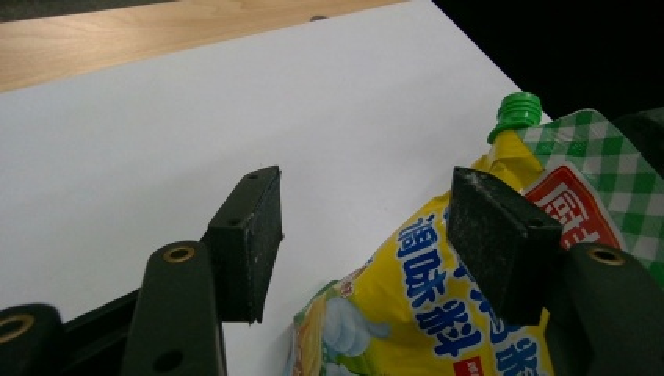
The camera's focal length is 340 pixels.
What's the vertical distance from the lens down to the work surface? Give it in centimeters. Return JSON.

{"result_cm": 23.7}

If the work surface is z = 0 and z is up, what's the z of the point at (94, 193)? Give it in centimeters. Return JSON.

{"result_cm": 0.0}

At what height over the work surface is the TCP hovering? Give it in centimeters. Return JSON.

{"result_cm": 15.1}

